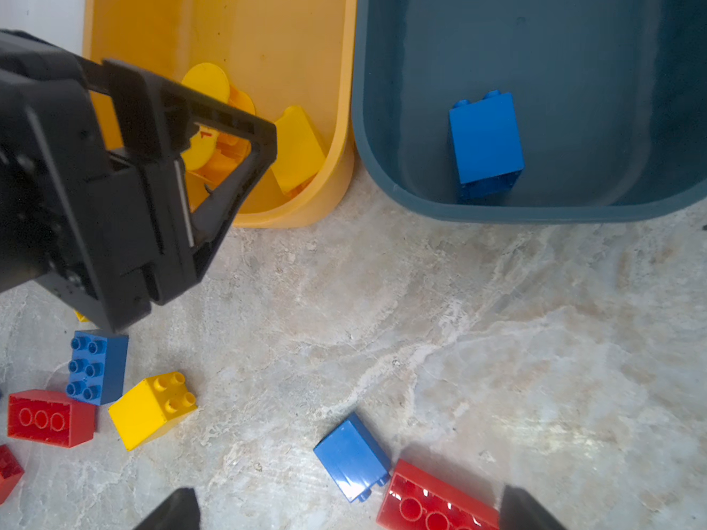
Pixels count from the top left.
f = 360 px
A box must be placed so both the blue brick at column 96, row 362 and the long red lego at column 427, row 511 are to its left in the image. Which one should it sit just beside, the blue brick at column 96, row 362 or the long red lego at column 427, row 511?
The long red lego
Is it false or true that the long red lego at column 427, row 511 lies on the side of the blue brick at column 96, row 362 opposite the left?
True
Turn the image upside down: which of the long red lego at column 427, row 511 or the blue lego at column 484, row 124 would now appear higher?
The long red lego
